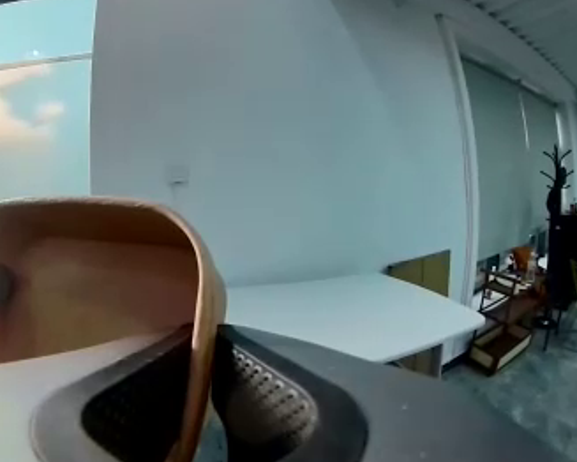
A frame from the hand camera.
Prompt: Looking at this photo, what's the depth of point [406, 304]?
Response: ~91.2 centimetres

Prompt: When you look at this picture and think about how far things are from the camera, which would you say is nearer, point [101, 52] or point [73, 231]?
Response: point [73, 231]

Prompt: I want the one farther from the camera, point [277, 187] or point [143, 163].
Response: point [277, 187]

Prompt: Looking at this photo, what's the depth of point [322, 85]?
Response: ~122.8 centimetres

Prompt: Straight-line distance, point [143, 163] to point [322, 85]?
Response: ~92.8 centimetres

